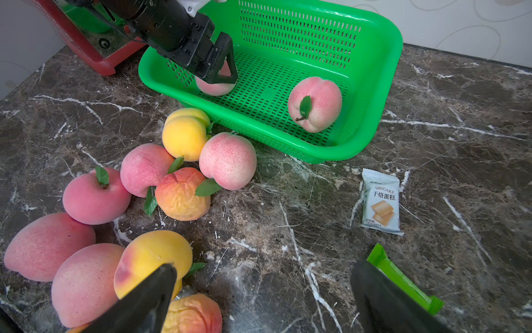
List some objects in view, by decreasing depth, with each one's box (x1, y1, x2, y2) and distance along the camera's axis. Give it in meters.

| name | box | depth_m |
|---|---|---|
| green plastic basket | [139, 0, 403, 163] | 0.397 |
| yellow peach | [162, 108, 210, 162] | 0.273 |
| pink peach | [288, 77, 342, 133] | 0.264 |
| white snack packet | [362, 168, 404, 236] | 0.261 |
| pink peach | [120, 143, 175, 198] | 0.260 |
| pink peach | [63, 168, 131, 225] | 0.247 |
| pink peach | [199, 132, 257, 190] | 0.245 |
| wrinkled orange peach | [155, 167, 210, 221] | 0.244 |
| green snack packet | [367, 243, 444, 315] | 0.243 |
| yellow peach | [114, 230, 193, 299] | 0.210 |
| pink peach | [51, 243, 124, 328] | 0.203 |
| wrinkled orange peach | [161, 294, 222, 333] | 0.198 |

